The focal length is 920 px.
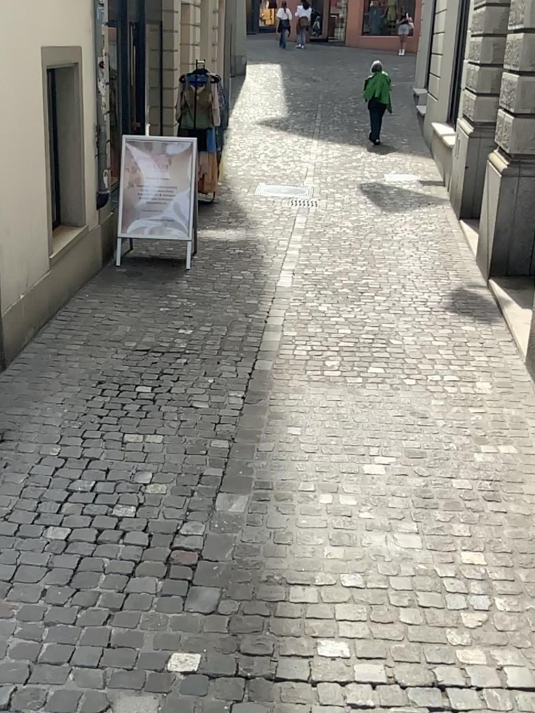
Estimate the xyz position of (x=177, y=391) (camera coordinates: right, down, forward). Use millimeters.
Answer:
(-481, 188, 4927)

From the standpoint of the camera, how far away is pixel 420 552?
3.39 metres

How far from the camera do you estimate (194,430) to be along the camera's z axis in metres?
4.46

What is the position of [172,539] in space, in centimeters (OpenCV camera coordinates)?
(-35, 68, 345)

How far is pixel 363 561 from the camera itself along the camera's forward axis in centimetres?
333

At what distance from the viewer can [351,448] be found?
4.30 m

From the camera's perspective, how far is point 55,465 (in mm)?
3983

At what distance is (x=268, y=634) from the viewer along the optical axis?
288 centimetres

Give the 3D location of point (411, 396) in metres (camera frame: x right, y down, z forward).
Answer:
(0.76, 0.21, 4.91)

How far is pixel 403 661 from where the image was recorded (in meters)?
2.77

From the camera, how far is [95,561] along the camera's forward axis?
3.26 meters

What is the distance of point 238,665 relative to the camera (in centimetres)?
272
